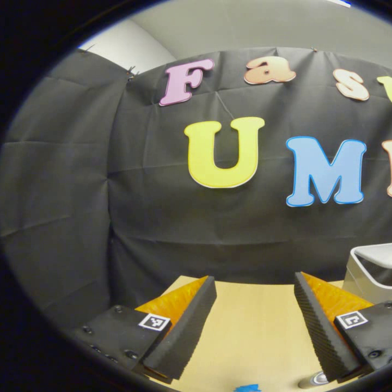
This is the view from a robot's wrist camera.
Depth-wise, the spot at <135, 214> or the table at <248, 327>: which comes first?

The table at <248, 327>, I think.

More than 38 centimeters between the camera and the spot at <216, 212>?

Yep

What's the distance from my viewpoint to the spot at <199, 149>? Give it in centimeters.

About 69 centimeters.

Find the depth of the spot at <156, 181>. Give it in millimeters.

About 777 millimeters from the camera.

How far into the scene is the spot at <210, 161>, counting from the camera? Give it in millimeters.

Somewhere near 677 millimeters.

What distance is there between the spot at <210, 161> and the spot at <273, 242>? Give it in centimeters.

Around 45 centimeters.

